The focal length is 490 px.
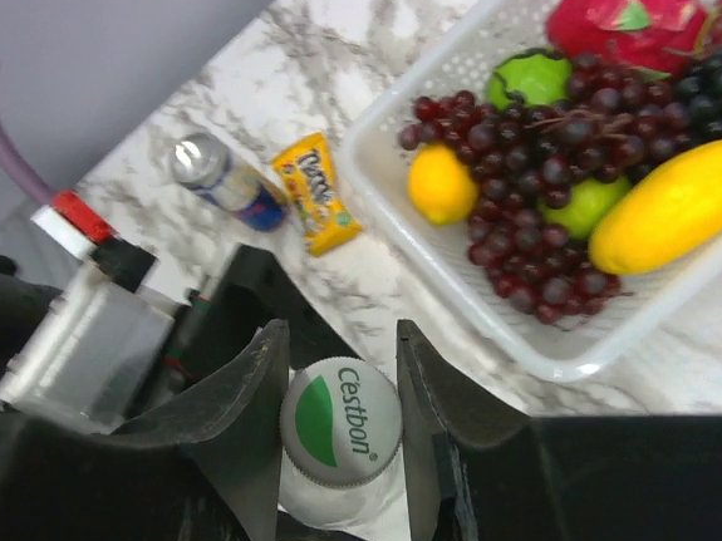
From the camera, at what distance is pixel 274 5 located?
614mm

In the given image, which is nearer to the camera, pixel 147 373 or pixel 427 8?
pixel 147 373

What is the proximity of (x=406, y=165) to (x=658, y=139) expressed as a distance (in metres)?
0.201

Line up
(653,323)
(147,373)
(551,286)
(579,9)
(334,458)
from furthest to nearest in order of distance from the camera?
(579,9), (551,286), (653,323), (147,373), (334,458)

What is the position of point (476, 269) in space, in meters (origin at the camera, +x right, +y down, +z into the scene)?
(0.098, -0.001, 0.416)

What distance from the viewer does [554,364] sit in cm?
31.7

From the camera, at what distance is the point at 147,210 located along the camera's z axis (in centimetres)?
60.0

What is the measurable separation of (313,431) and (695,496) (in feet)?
0.307

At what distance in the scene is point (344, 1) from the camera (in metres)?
0.579

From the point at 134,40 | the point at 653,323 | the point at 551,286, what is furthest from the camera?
the point at 134,40

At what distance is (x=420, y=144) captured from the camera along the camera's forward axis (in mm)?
429

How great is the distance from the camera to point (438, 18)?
20.95 inches

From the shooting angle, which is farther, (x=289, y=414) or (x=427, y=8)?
(x=427, y=8)

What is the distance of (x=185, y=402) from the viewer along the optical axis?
0.087 meters

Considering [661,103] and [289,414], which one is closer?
[289,414]

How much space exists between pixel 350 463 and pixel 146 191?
0.579 meters

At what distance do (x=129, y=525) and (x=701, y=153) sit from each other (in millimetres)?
367

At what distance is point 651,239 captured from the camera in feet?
1.041

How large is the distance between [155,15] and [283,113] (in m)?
0.201

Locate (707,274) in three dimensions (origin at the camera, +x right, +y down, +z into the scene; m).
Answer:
(0.215, 0.002, 0.301)

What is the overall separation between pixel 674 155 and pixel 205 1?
1.809 ft

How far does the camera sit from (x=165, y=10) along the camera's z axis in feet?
1.924

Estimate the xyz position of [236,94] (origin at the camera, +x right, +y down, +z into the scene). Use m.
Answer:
(-0.151, -0.214, 0.597)
